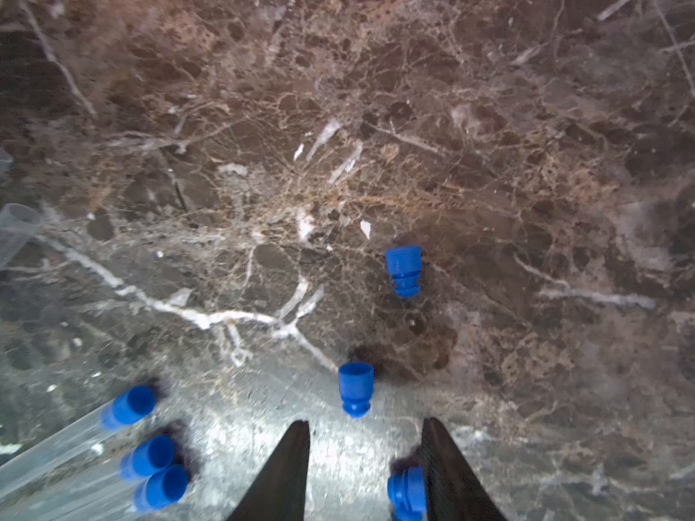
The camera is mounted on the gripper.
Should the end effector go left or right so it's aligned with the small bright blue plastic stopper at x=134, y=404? left
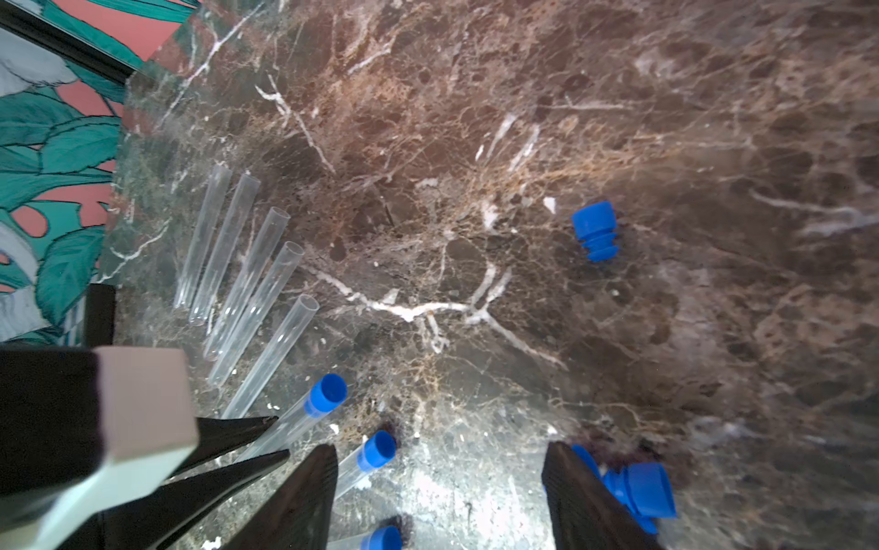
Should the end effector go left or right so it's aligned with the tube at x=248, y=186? left
